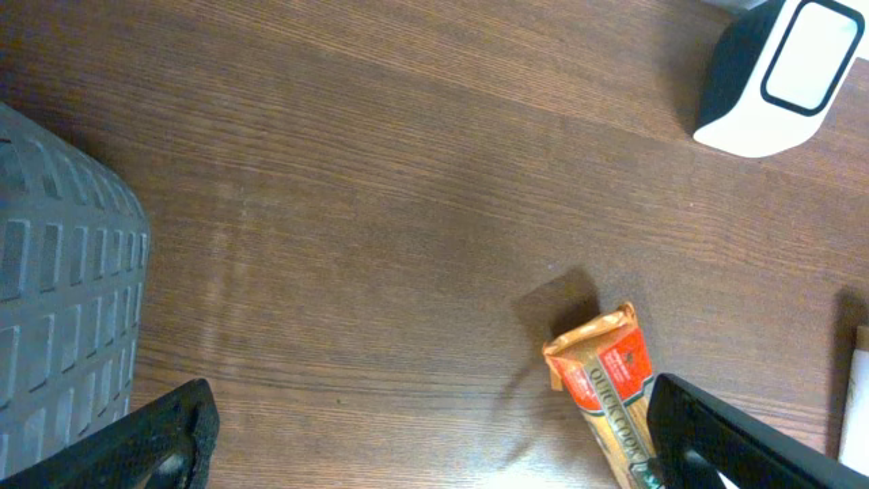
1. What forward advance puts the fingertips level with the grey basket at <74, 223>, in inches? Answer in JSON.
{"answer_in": 4.0}
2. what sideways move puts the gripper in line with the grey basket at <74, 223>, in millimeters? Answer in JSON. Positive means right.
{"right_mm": -156}
